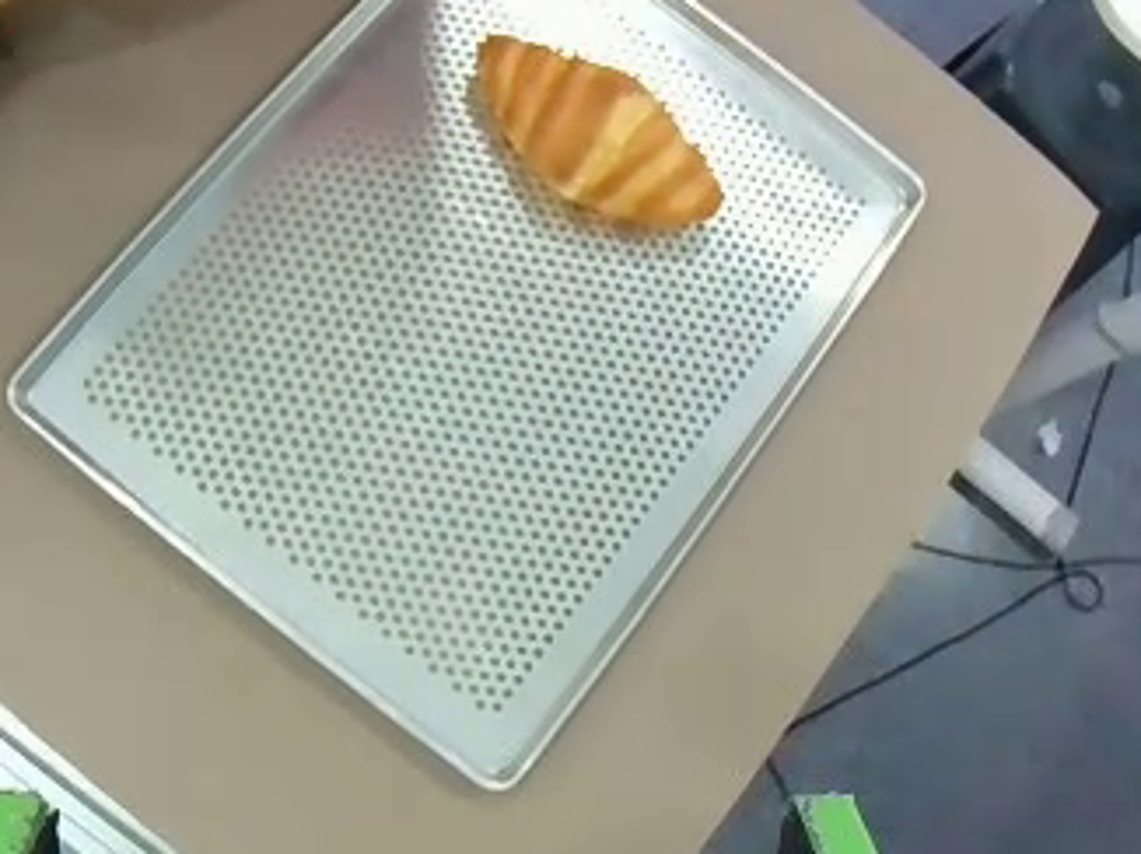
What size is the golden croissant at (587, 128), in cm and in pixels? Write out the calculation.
Physical span: about 13.9 cm
Edge pixels: (494, 35), (684, 226)
Span in the image = sqrt((684 - 494)^2 + (226 - 35)^2) = 269 px
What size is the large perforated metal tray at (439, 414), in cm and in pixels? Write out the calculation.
Physical span: about 31.0 cm
Edge pixels: (246, 120), (720, 502)
Span in the image = sqrt((720 - 246)^2 + (502 - 120)^2) = 609 px
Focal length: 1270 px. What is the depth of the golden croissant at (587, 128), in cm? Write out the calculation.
Distance from the camera = focal length * physical span / span in the image = 1270 * 13.9 / 269 = 65.6 cm
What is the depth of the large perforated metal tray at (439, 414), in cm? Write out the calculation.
Distance from the camera = focal length * physical span / span in the image = 1270 * 31.0 / 609 = 64.6 cm
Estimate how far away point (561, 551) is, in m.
0.609
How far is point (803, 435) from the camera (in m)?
0.635
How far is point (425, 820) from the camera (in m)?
0.579
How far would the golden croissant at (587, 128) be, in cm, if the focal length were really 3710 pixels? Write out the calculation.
Distance from the camera = focal length * physical span / span in the image = 3710 * 13.9 / 269 = 191.7 cm
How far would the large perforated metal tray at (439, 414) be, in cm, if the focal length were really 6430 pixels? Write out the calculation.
Distance from the camera = focal length * physical span / span in the image = 6430 * 31.0 / 609 = 327.3 cm
